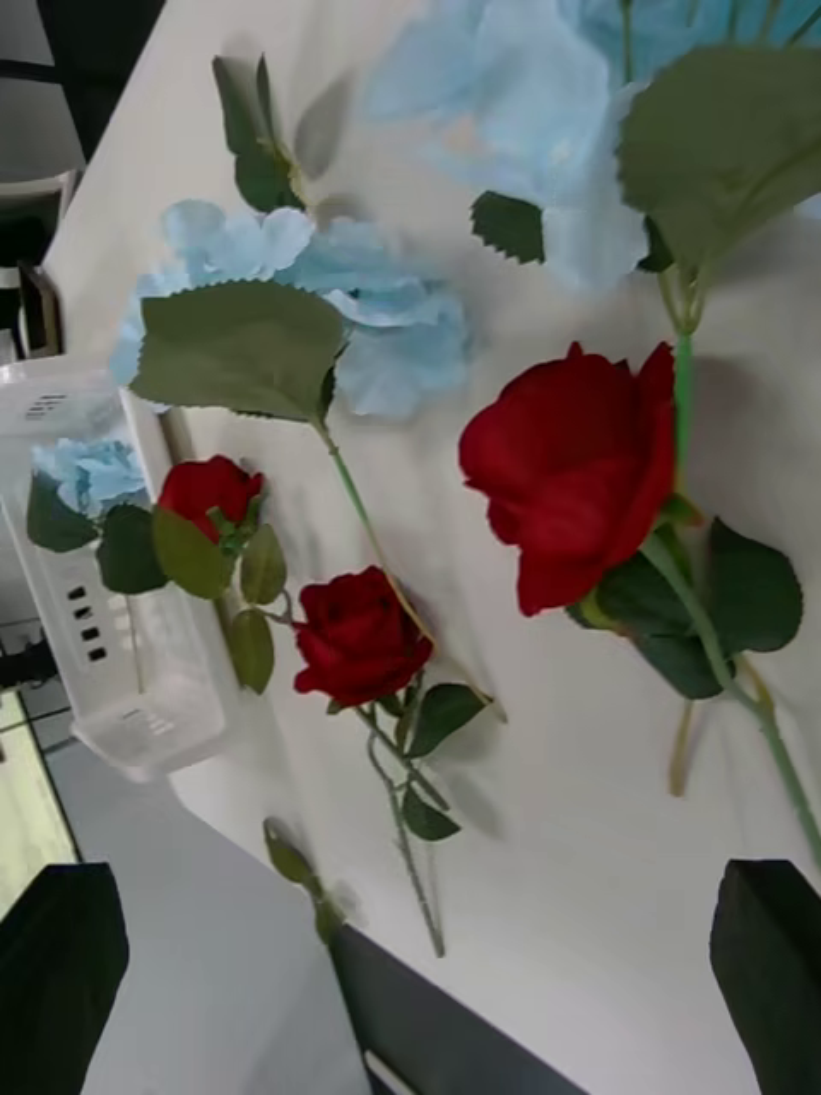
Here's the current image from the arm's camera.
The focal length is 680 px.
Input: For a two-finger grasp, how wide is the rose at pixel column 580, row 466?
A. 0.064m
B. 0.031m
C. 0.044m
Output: A
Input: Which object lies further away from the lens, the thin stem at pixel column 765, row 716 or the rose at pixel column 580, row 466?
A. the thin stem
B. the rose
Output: A
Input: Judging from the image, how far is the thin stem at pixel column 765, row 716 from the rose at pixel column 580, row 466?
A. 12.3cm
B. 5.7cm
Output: A
